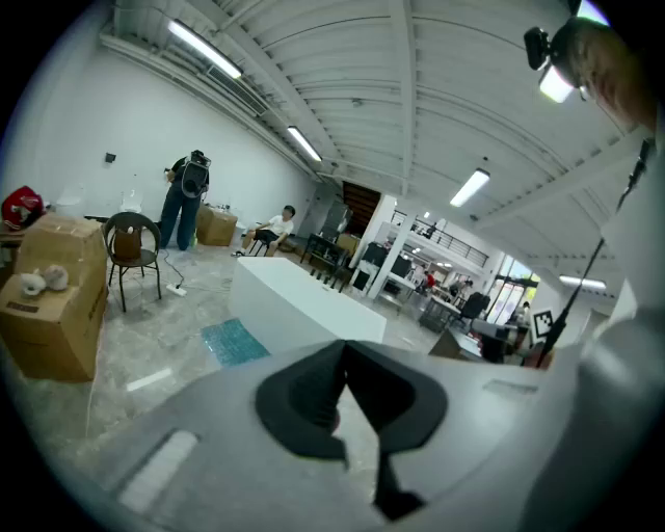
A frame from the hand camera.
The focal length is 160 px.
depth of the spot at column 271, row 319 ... 113 cm.
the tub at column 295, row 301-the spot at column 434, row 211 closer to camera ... The tub at column 295, row 301.
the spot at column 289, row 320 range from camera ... 107 cm.
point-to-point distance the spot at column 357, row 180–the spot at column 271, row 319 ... 375 cm.
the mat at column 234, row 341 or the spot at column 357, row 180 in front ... The mat at column 234, row 341.
